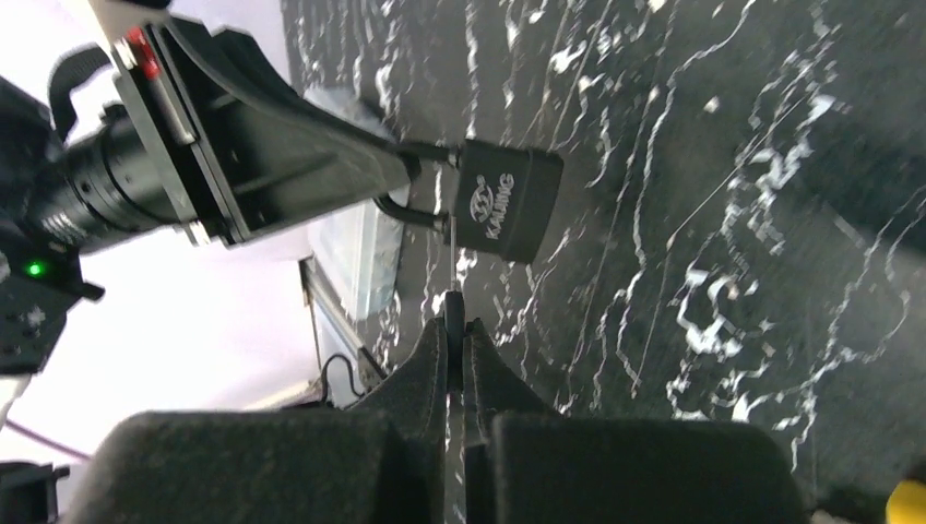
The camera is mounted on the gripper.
(1) Am I right that the black padlock at (x=509, y=177) is wider than 2 centimetres? Reply YES or NO.
Solution: YES
(2) Work out how far the black padlock at (x=509, y=177) is from the camera's viewpoint. I need it in cm.
Solution: 21.9
